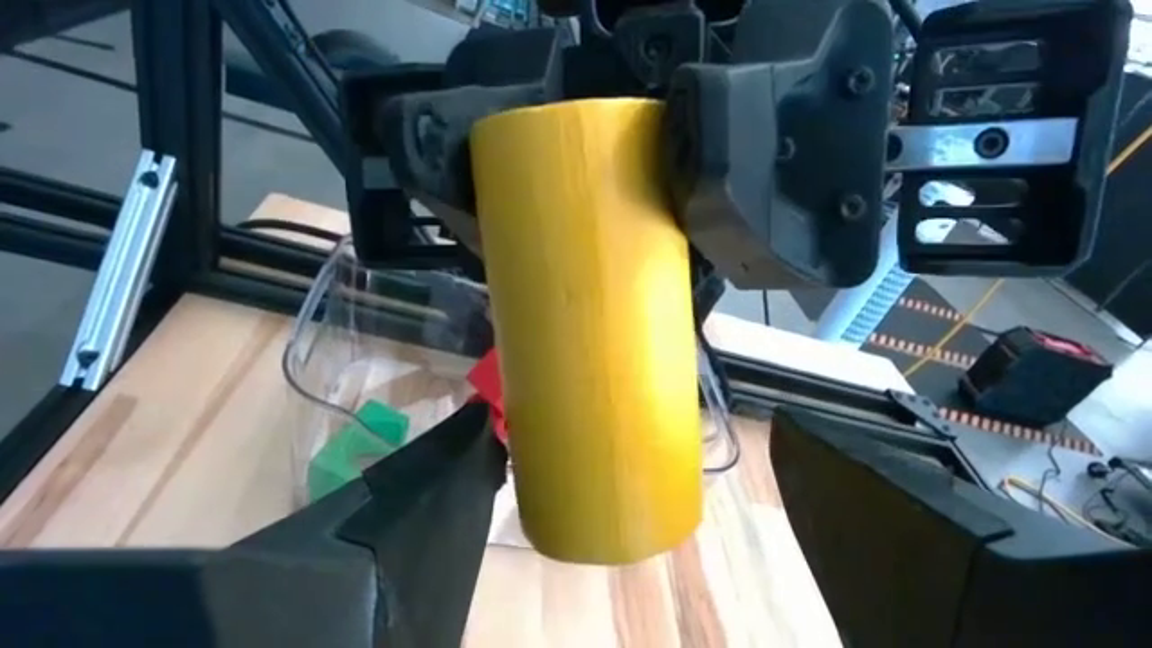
Input: Whats the length of the yellow cylinder block at column 594, row 308
Answer in inches. Use a full sentence.
Output: Tip to tip, the yellow cylinder block at column 594, row 308 measures about 2.5 in.
Input: Would a 0.5 in slot accommodate the yellow cylinder block at column 594, row 308 widthwise?
Output: nope
